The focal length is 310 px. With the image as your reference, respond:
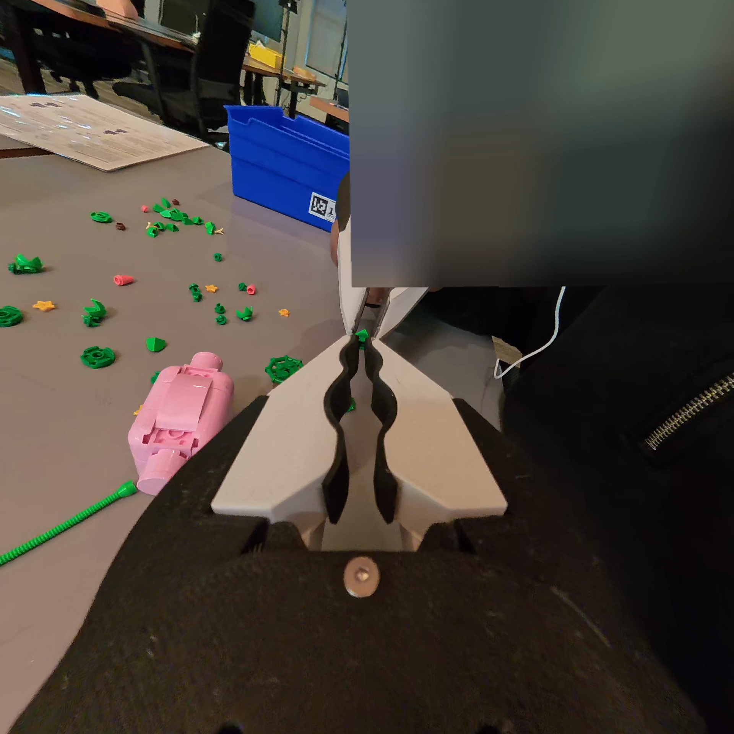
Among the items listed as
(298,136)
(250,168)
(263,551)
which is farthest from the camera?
(298,136)

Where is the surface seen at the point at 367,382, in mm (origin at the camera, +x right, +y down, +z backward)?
(0, 14, -262)

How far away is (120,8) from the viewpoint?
177.2 centimetres

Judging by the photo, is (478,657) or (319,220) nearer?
(478,657)

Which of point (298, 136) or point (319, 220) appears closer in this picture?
point (319, 220)

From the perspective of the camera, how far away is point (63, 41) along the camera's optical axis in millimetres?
1599

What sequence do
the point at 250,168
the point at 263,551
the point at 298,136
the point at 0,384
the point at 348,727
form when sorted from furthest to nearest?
the point at 298,136 → the point at 250,168 → the point at 0,384 → the point at 263,551 → the point at 348,727

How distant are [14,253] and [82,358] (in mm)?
135

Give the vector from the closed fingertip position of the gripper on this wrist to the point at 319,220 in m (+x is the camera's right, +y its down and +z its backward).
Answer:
(-0.072, -0.207, -0.312)

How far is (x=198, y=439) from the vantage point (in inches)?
5.18

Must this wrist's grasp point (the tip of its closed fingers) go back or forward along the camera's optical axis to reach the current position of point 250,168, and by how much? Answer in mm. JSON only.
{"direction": "forward", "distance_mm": 273}

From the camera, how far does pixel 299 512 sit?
0.07 m

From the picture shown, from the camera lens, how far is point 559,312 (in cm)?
30.6

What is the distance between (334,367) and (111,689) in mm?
83

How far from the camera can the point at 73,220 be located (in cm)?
28.8

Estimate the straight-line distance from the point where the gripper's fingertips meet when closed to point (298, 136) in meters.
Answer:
0.59

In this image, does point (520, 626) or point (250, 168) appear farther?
point (250, 168)

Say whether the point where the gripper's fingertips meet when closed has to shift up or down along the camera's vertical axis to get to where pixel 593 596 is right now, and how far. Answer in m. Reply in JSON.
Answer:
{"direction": "down", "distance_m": 0.053}

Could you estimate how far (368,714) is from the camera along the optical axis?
38 millimetres

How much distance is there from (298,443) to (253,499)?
17mm

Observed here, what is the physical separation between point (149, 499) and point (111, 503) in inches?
0.58

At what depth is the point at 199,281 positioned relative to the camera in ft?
0.94

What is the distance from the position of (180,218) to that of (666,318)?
1.474 feet

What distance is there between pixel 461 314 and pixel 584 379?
0.18m

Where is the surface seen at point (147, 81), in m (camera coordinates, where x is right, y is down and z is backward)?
(-1.906, -2.477, -2.673)

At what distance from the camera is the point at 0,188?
0.944 ft

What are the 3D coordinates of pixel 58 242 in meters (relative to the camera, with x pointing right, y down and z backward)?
(-0.261, -0.105, -0.261)
